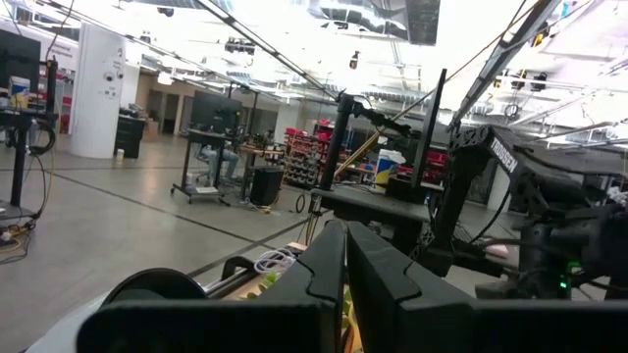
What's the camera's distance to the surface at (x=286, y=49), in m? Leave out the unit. 4.859
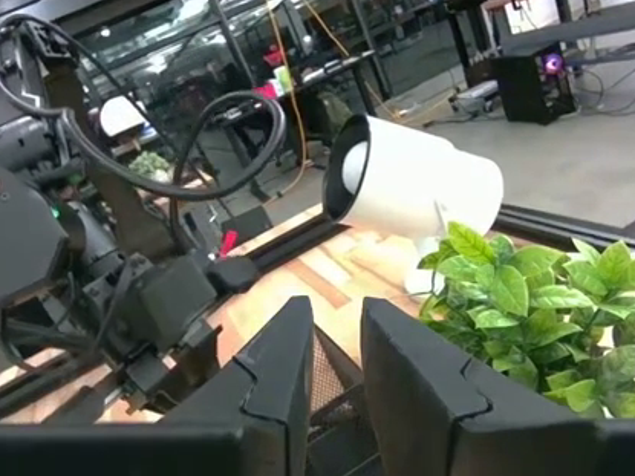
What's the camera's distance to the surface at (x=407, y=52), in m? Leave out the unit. 4.606
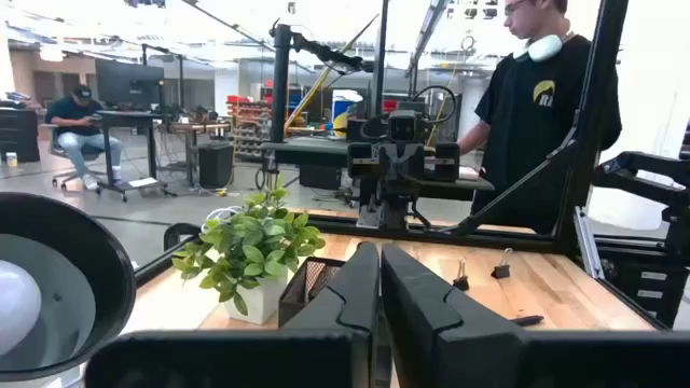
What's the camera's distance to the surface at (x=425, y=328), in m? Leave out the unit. 0.063
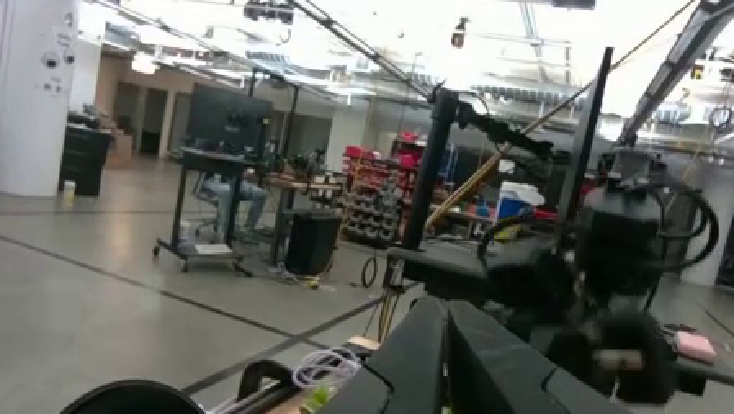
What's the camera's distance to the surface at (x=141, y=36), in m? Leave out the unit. 5.241
